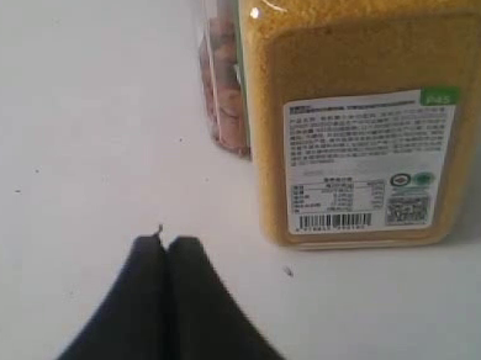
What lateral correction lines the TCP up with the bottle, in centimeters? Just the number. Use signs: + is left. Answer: -7
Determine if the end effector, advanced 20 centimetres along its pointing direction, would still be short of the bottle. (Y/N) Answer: N
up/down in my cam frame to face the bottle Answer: up
